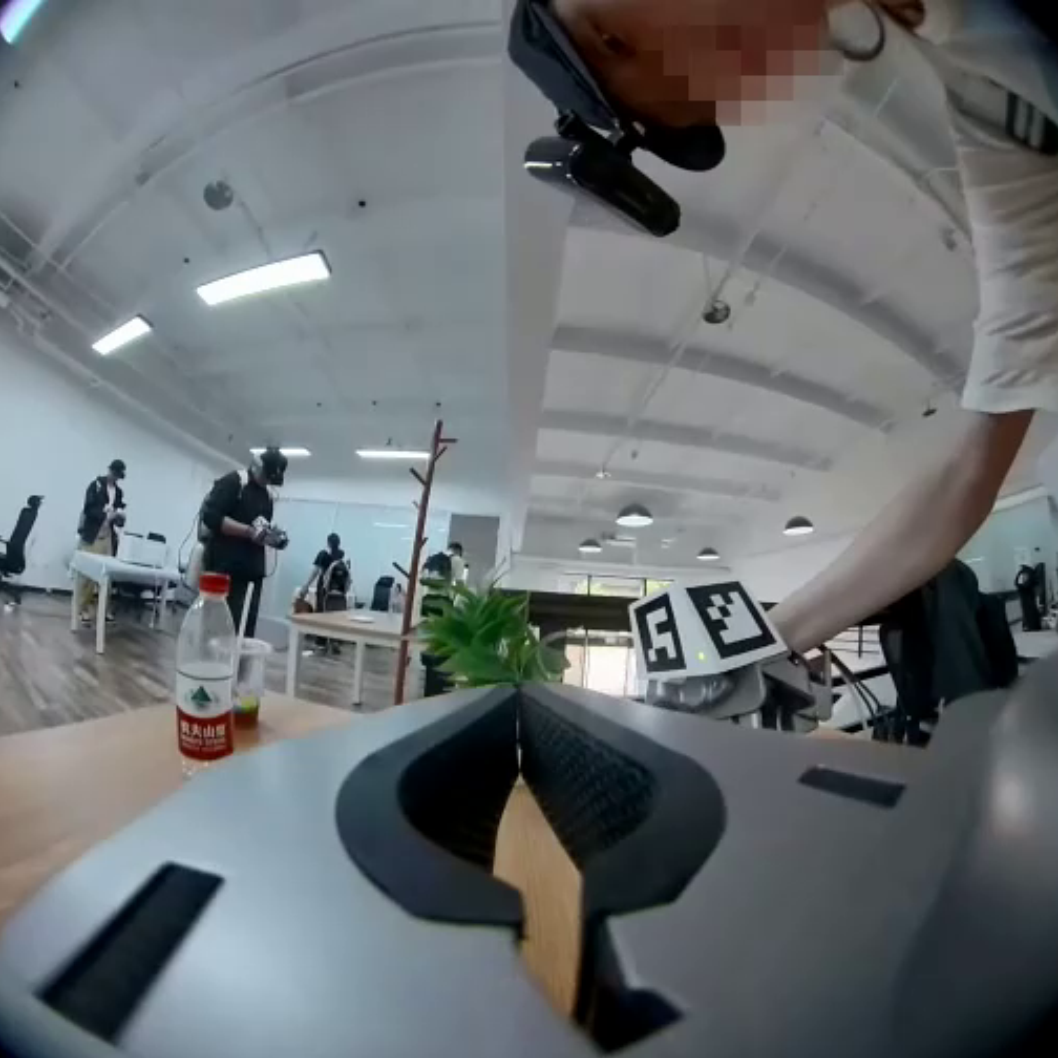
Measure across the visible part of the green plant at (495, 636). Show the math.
Real size ≈ 16.5 cm
Opposite edges: (418, 636), (538, 636)
Size in pixels = 538 − 418 = 120 px
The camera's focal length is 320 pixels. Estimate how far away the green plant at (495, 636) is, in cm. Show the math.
Distance from the camera = focal length × real size / size in pixels = 320 × 16.5 / 120 = 44.0 cm
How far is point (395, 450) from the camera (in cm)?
475.5
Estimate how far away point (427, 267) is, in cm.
245.2
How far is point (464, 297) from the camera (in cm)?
283.0
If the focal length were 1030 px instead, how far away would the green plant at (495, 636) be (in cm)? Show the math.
Distance from the camera = focal length × real size / size in pixels = 1030 × 16.5 / 120 = 141.6 cm
